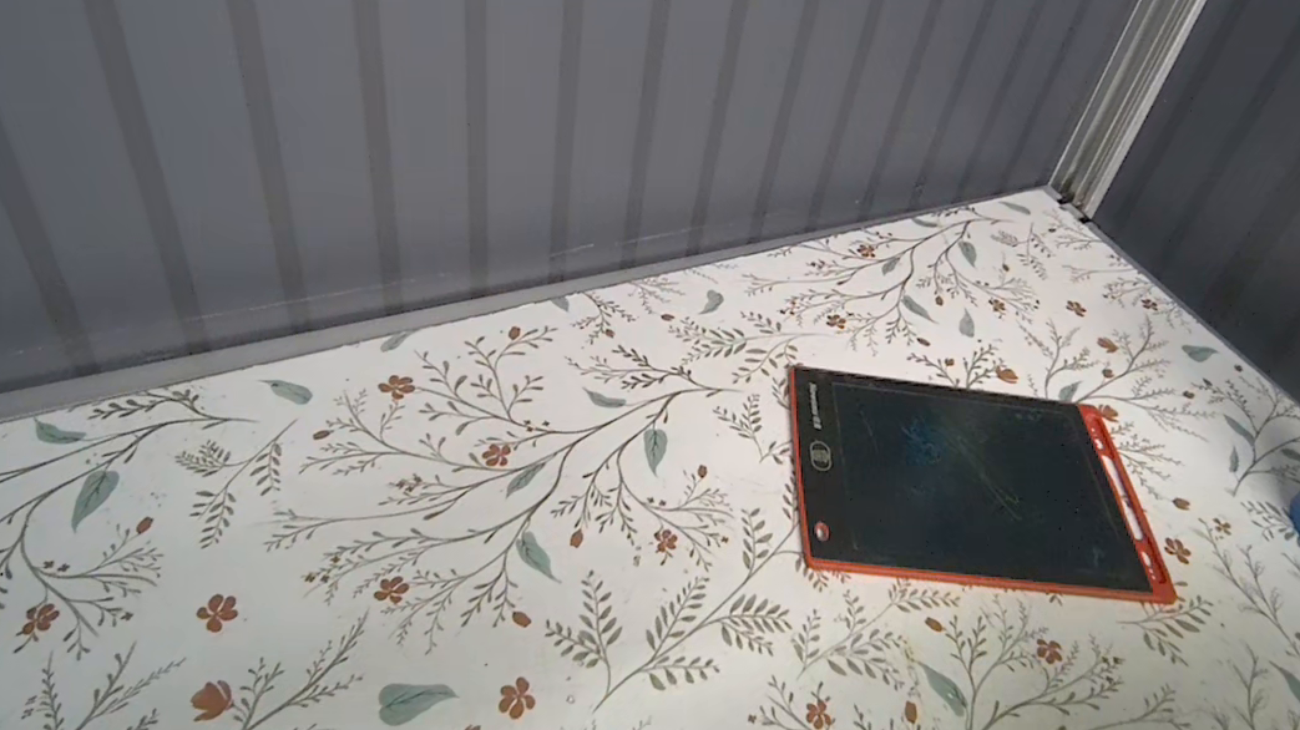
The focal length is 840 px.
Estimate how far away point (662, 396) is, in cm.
52.5
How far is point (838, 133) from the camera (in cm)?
65.8
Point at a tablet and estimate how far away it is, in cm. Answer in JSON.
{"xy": [955, 485], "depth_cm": 51.6}
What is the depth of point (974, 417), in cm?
56.1
